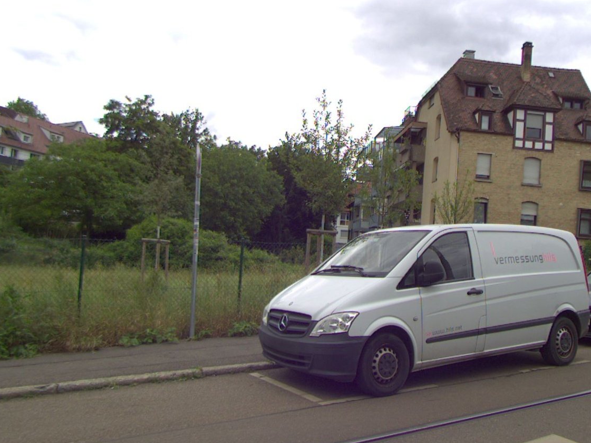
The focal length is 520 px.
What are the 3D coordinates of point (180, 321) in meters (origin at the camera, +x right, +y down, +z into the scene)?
(-1.87, 1.57, 8.44)

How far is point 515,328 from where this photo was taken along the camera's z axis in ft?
21.5

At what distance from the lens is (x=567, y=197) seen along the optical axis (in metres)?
35.7

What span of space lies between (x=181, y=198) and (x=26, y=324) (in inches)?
1387

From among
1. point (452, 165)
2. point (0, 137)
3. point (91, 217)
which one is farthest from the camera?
point (0, 137)

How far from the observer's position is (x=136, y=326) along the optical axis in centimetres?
792

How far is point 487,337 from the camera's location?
628 centimetres

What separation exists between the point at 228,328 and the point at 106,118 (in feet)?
144

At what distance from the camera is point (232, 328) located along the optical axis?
865cm

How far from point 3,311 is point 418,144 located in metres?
37.2

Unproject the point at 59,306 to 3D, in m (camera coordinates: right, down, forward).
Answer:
(-3.38, 1.18, 7.44)

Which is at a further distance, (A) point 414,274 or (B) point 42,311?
(B) point 42,311

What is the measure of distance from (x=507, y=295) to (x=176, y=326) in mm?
5025

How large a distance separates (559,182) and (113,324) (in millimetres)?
35076

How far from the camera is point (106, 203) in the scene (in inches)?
1611

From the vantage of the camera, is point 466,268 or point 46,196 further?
point 46,196

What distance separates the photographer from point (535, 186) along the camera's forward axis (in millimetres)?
35547

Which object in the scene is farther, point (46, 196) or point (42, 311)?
point (46, 196)

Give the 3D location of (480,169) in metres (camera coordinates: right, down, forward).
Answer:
(12.65, -3.43, 35.53)

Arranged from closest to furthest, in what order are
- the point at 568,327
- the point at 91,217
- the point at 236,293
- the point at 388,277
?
the point at 388,277, the point at 568,327, the point at 236,293, the point at 91,217

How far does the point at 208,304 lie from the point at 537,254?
5073 millimetres

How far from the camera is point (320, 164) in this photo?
1174 cm

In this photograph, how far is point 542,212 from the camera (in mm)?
35484
